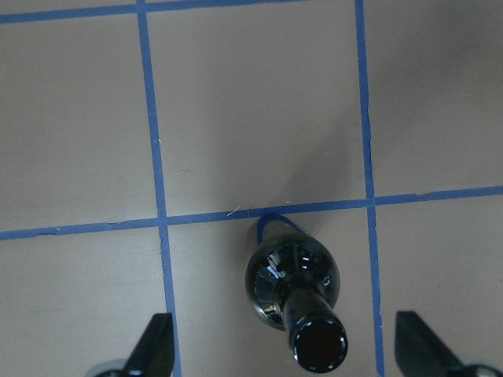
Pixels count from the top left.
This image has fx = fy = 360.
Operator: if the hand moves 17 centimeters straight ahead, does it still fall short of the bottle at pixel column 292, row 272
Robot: no
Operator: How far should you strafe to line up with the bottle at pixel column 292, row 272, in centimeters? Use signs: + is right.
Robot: 1.4
